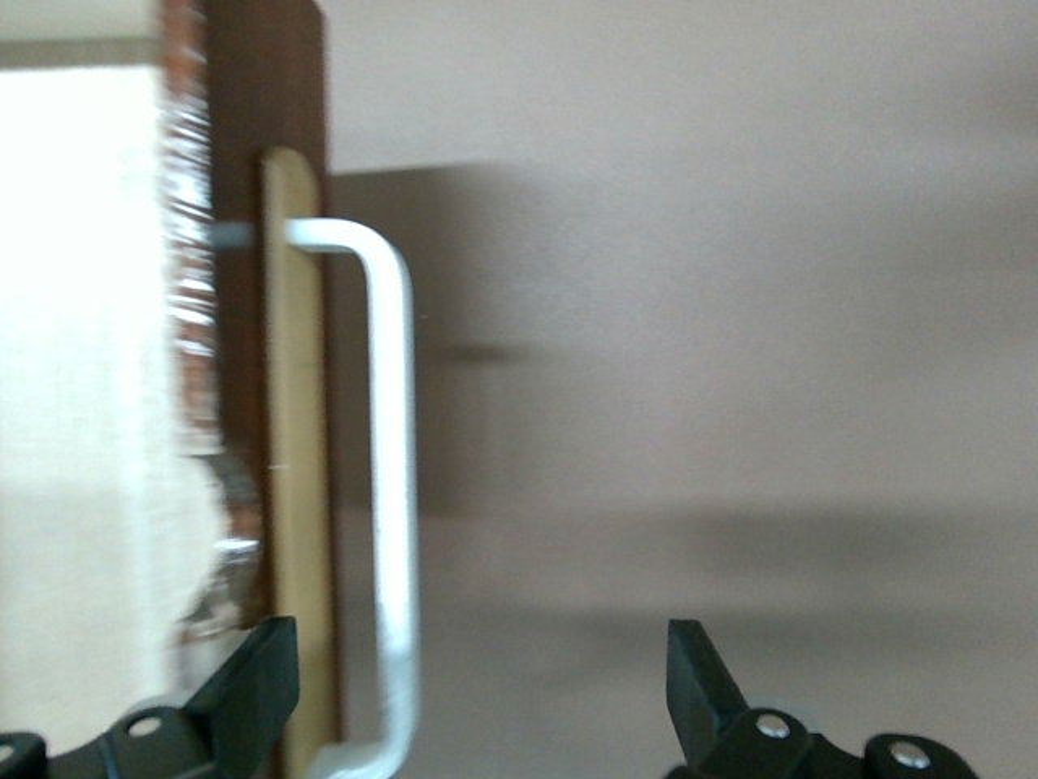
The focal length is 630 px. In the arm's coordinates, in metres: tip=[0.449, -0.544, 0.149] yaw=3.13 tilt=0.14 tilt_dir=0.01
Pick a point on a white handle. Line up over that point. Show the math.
White handle: at (321, 236)
Spot straight below the gripper: (547, 491)
Error right in the image ≈ -0.048 m
Error up in the image ≈ 0.106 m
Image right, in the arm's axes = (cos(yaw), sin(yaw)) = (cos(3.13), sin(3.13)) = (-1.000, 0.012)
Image up, in the arm's axes = (-sin(yaw), cos(yaw)) = (-0.012, -1.000)
Move = error right * image right + error up * image up = -0.048 * (-1.000, 0.012) + 0.106 * (-0.012, -1.000) = (0.047, -0.107) m
Goal = tip + move = (0.449, -0.544) + (0.047, -0.107) = (0.496, -0.651) m
Distance to move = sqrt(0.047^2 + (-0.107)^2) = 0.117 m
Lined up already (within 0.02 m)? 0.117 >= 0.02, so no
